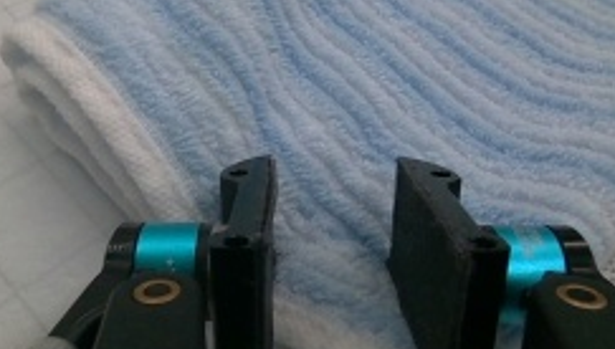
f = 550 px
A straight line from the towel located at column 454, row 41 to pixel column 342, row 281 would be 3.5 inches long.
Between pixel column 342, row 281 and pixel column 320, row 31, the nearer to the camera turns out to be pixel column 342, row 281.
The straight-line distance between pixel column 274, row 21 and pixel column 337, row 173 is 1.8 inches.
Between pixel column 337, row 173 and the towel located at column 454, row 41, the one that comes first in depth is pixel column 337, row 173.
